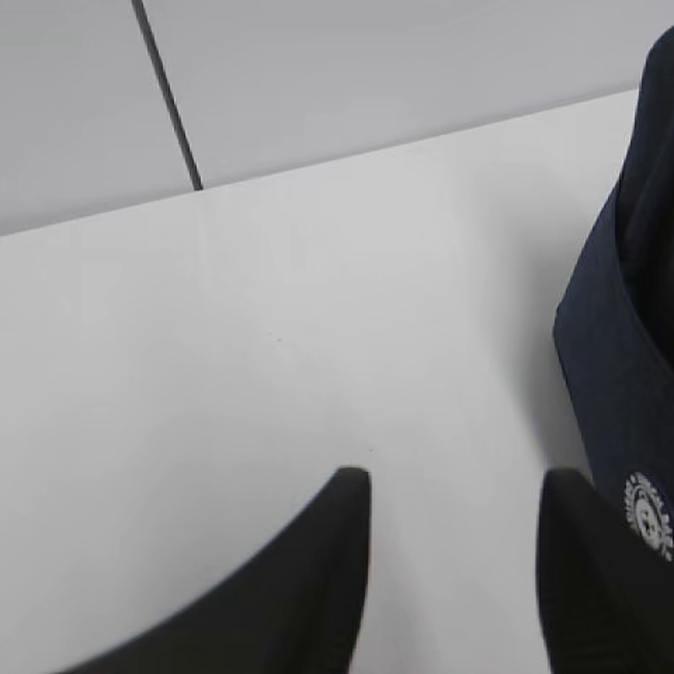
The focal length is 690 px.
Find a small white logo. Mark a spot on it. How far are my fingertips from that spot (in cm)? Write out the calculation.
Where the fingertips would meet: pixel (456, 517), depth: about 12.0 cm
Small white logo: pixel (648, 516), depth: about 25.2 cm
Forward = object depth - fingertip depth = 25.2 - 12.0 = 13.2 cm
Right of the fingertips: about 7.2 cm
Down from the fingertips: about 3.8 cm
Distance = sqrt(forward^2 + right^2 + down^2) = sqrt(13.2^2 + 7.2^2 + 3.8^2) = 15.5 cm
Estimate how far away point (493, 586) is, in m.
0.304
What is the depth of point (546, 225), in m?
0.477
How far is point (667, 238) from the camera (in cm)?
25.7
